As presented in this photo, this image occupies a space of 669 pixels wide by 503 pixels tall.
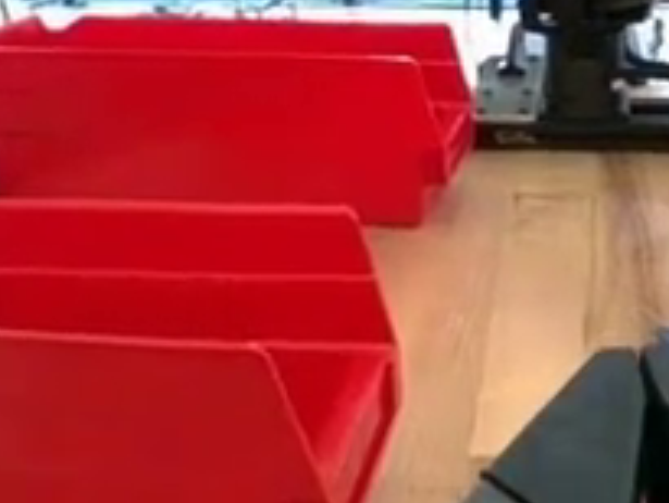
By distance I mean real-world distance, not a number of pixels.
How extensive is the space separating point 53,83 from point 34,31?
84mm

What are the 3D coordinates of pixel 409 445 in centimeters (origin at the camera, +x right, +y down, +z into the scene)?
(3.2, 7.8, 43.3)

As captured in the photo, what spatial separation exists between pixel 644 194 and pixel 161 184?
0.308 meters

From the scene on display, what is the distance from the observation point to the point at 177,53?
65.3 centimetres

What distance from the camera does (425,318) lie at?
1.772 feet

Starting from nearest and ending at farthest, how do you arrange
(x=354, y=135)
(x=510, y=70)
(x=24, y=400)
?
(x=24, y=400) → (x=354, y=135) → (x=510, y=70)

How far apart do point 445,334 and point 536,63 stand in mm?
412

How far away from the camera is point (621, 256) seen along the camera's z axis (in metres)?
0.589

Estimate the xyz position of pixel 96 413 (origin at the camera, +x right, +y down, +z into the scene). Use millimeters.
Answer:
(-63, 44, 311)

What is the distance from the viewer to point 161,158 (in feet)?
2.251

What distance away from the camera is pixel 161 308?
0.410 meters

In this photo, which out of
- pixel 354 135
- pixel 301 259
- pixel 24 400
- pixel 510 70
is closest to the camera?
pixel 24 400

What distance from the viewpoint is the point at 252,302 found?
0.395 meters

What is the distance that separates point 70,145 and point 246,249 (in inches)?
13.35

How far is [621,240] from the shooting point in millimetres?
609

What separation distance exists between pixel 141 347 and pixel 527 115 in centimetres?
53.3

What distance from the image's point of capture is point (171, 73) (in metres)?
0.659

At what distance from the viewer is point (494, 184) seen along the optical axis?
0.716 metres

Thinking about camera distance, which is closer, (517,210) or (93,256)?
(93,256)

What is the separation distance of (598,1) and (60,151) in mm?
363

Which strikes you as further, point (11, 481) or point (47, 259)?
point (47, 259)

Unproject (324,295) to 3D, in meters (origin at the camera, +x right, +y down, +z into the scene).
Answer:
(-0.002, 0.015, 0.384)

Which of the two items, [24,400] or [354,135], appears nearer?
[24,400]
